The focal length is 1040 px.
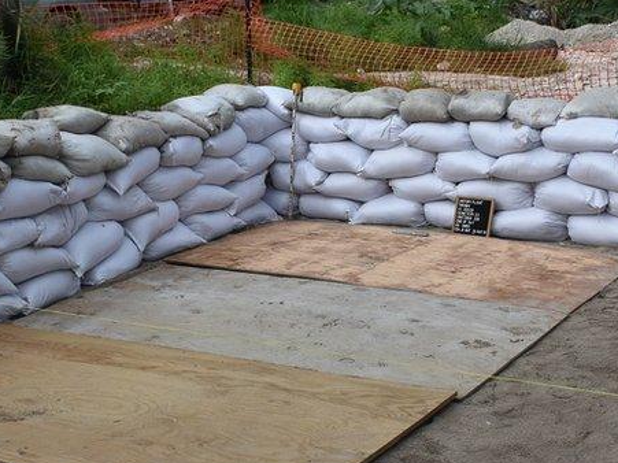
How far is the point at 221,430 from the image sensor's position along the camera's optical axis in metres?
3.63

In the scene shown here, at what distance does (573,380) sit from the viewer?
4.12 m

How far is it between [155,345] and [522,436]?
174 cm

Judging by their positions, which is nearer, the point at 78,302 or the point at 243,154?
the point at 78,302

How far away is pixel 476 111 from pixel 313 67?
178 cm

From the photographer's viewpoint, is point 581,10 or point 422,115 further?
point 581,10

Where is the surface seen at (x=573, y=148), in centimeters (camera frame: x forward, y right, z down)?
(600, 152, -47)

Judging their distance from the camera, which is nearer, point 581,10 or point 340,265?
point 340,265

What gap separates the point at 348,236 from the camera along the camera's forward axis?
6522 millimetres

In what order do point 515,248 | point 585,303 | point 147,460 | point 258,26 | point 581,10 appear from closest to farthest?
point 147,460 → point 585,303 → point 515,248 → point 258,26 → point 581,10

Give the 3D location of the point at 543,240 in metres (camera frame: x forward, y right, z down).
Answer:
(6.29, 1.42, 0.05)

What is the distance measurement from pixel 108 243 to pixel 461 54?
4.79m

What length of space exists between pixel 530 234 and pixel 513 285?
97cm

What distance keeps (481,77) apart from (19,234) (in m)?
4.64

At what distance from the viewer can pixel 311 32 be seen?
26.5ft

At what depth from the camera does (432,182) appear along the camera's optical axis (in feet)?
21.3

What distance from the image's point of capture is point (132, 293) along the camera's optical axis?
17.8ft

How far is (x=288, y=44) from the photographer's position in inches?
315

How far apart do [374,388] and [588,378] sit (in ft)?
2.85

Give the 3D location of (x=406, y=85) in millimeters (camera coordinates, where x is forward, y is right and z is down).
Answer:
(7442, 691, -1035)

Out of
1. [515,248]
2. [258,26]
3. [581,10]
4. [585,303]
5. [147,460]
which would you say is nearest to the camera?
[147,460]

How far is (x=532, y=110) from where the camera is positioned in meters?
6.12

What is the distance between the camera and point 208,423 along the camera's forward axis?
3.69 meters
